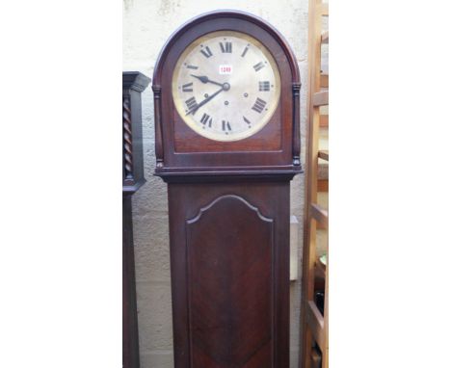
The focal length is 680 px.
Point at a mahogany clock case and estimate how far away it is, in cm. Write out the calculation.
Pixel: (227, 152)
Edge pixels: (225, 170), (227, 12)
Size in pixels = √((227 − 225)² + (170 − 12)²) = 158 px
Real size ≈ 39.1 cm
Distance = focal length × real size / size in pixels = 680 × 39.1 / 158 = 168.3 cm
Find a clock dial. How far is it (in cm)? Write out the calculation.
Pixel: (225, 86)
Edge pixels: (225, 141), (226, 31)
Size in pixels = √((226 − 225)² + (141 − 31)²) = 110 px
Real size ≈ 27.0 cm
Distance = focal length × real size / size in pixels = 680 × 27.0 / 110 = 166.9 cm
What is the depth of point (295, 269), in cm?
204.9
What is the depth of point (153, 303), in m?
2.094
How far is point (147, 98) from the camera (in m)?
1.992
